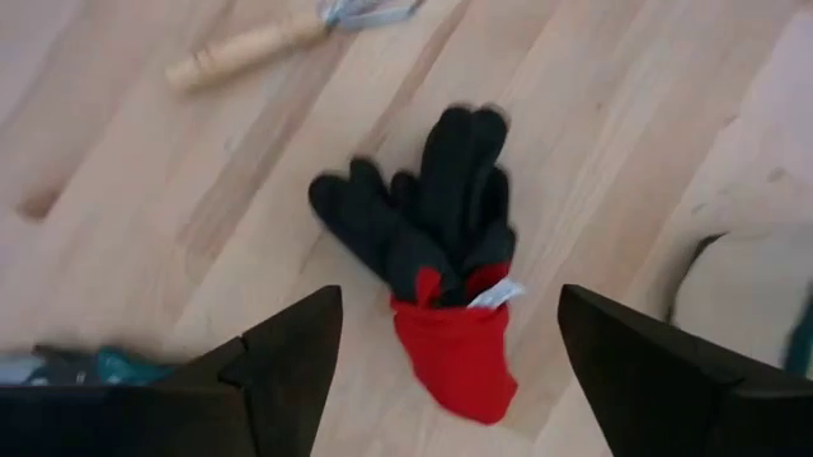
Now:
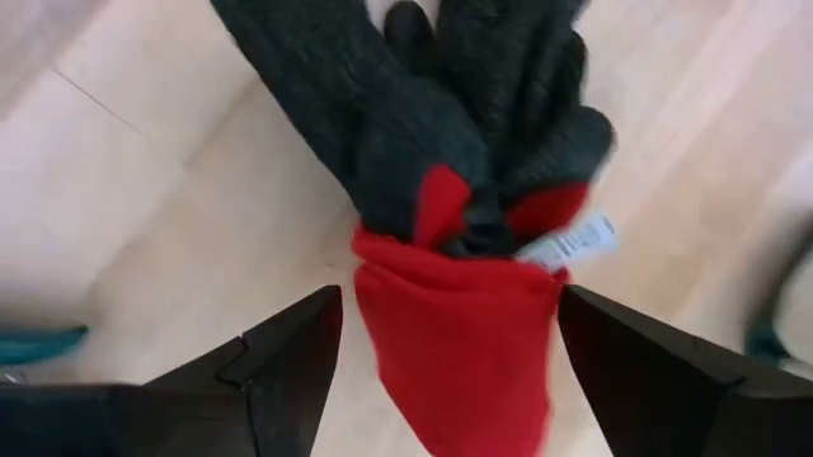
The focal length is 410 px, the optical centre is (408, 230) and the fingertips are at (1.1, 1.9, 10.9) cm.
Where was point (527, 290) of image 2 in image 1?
[479, 320]
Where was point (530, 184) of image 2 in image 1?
[472, 267]
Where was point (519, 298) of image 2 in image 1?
[475, 325]
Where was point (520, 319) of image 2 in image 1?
[478, 336]
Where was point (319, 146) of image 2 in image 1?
[369, 263]
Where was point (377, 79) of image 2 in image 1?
[391, 232]
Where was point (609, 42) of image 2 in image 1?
[528, 158]
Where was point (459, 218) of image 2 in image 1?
[437, 290]
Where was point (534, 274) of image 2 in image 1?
[481, 312]
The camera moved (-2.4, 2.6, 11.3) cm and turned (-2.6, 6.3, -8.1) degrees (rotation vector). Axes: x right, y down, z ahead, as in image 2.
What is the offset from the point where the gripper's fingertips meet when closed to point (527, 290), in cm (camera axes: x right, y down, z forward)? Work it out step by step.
Same point in image 1: (479, 320)
Lens distortion: small
With the camera's turn undone = (479, 320) rotated by (2.6, -6.3, 8.1) degrees = (421, 306)
Parallax in x = 421 - 527 = -106 px
Pixels from centre = 421 - 408 = 13 px
Depth = (focal length * move right - pixels from centre * move ahead) / parallax = (410 * (-2.4) - 13 * 11.3) / (-106) = (-984 - 146.9) / (-106) = -1130.9 / (-106) = 10.7 cm
Right of the camera = (x - centre x) * depth / focal length = (527 - 408) * 10.7 / 410 = 3.1 cm
Down from the camera = (y - centre y) * depth / focal length = (290 - 230) * 10.7 / 410 = 1.6 cm
From the fingertips = (right, down, depth) - fingertips = (3.1, 1.6, 10.7) - (1.1, 1.9, 10.9) = (2.0, -0.3, -0.2) cm
Would the fingertips close on that exact spot? maybe
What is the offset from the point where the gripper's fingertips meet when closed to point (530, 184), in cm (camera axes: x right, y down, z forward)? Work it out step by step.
Same point in image 1: (472, 267)
Lens distortion: small
With the camera's turn undone = (472, 267) rotated by (2.6, -6.3, 8.1) degrees = (422, 253)
Parallax in x = 422 - 530 = -108 px
Pixels from centre = 422 - 408 = 14 px
Depth = (focal length * move right - pixels from centre * move ahead) / parallax = (410 * (-2.4) - 14 * 11.3) / (-108) = (-984 - 158.2) / (-108) = -1142.2 / (-108) = 10.6 cm
Right of the camera = (x - centre x) * depth / focal length = (530 - 408) * 10.6 / 410 = 3.2 cm
Down from the camera = (y - centre y) * depth / focal length = (184 - 230) * 10.6 / 410 = -1.2 cm
From the fingertips = (right, down, depth) - fingertips = (3.2, -1.2, 10.6) - (1.1, 1.9, 10.9) = (2.1, -3.1, -0.3) cm
Would the fingertips close on that exact spot? no
